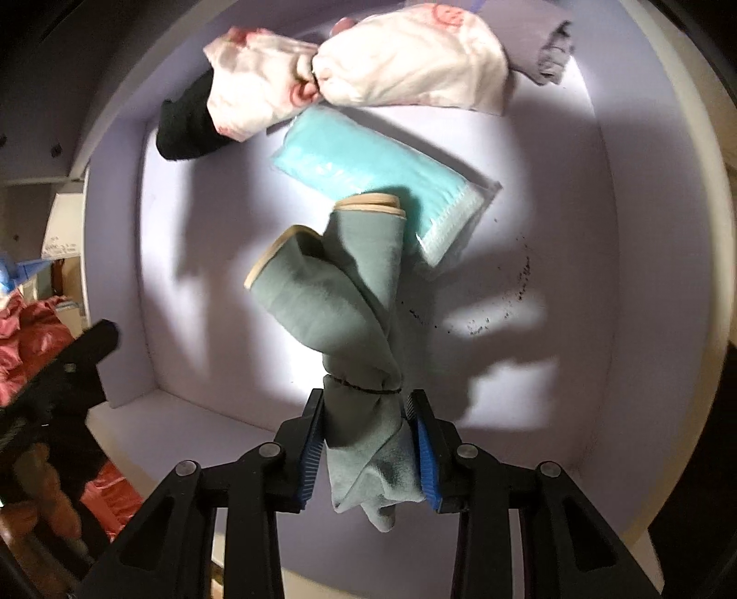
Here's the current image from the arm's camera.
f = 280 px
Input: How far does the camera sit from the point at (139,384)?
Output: 201 mm
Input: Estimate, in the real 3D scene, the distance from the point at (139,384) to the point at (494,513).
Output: 289 mm
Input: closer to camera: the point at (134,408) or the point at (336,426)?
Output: The point at (336,426)
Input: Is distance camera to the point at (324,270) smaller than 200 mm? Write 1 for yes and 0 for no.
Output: 1
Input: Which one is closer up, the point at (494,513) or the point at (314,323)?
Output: The point at (494,513)
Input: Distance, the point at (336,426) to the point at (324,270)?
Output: 52 mm
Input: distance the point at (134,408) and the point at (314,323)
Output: 241 mm
